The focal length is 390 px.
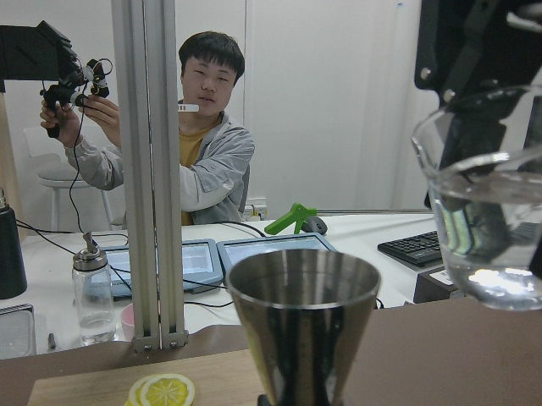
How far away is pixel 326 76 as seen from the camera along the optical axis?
250.3 cm

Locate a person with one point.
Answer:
(208, 127)

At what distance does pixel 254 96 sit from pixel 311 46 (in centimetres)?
46.7

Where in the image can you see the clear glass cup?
[486, 227]

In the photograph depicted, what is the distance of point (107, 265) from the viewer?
66.5 cm

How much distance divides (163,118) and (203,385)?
0.304 m

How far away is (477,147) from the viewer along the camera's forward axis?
0.473 ft

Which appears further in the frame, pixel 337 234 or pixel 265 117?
pixel 265 117

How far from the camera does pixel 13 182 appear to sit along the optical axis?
3.391 ft

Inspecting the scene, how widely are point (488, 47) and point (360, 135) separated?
8.635 ft

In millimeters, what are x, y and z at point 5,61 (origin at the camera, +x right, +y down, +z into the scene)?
(-608, -330, 895)

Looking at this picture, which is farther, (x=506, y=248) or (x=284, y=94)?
(x=284, y=94)

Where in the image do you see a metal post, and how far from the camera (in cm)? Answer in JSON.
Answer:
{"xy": [152, 168], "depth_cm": 44.9}

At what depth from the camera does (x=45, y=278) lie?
2.942 feet

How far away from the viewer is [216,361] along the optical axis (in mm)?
484

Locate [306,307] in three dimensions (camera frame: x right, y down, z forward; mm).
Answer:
(10, 29, 113)

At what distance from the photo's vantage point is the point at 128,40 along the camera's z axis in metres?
0.404

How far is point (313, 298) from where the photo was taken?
0.155 meters

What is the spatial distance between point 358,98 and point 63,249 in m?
2.095
